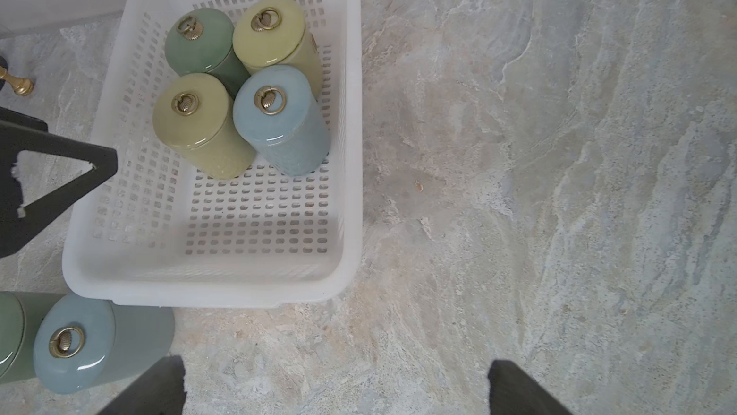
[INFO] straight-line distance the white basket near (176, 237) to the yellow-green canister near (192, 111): 156 millimetres
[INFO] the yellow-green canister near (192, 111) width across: 71 millimetres
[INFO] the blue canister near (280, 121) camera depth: 289 millimetres
